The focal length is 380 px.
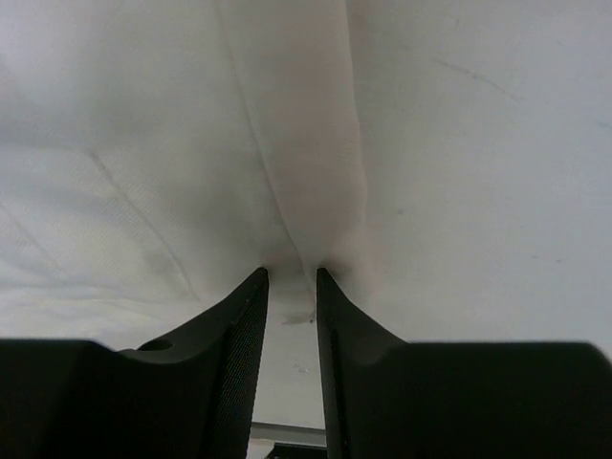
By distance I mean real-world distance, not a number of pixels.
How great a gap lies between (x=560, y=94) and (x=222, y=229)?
119mm

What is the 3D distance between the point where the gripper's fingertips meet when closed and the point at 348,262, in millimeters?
26

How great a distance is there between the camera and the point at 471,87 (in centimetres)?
10.4

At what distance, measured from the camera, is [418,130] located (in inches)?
4.45

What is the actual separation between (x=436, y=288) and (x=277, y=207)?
3.33 inches

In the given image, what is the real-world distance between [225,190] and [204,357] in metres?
0.076

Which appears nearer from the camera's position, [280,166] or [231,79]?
[231,79]

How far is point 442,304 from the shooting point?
0.587 feet

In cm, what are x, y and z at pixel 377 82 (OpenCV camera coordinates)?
(2.0, -4.2, 10.4)

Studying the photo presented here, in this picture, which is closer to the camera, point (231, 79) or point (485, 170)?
point (231, 79)

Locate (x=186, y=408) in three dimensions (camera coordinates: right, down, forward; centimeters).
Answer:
(-1.8, 2.6, 5.5)

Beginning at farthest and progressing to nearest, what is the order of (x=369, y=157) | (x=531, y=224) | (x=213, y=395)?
(x=531, y=224)
(x=369, y=157)
(x=213, y=395)

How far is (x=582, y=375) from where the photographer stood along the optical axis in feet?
0.104

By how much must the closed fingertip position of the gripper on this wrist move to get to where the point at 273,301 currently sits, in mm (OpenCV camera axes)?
(-10, 15, 29)

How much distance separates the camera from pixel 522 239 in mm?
148

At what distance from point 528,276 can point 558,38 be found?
0.341ft

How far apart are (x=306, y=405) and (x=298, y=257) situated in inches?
6.54

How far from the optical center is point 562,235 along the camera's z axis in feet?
0.482

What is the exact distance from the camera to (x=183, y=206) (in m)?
0.137

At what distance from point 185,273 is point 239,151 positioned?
7.0 centimetres

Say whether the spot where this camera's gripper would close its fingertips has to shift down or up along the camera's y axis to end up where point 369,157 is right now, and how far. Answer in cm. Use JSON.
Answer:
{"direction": "up", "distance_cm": 4.2}

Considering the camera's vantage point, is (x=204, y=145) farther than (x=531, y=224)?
No

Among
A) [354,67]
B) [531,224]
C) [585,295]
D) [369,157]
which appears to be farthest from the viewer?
[585,295]

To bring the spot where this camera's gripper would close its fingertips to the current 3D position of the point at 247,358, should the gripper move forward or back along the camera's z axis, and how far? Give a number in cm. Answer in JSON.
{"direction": "back", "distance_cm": 4.6}

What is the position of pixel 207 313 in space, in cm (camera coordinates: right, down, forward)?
(-2.6, 2.0, 9.8)

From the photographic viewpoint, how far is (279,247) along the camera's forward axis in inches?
5.96

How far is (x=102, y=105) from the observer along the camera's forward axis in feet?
0.356
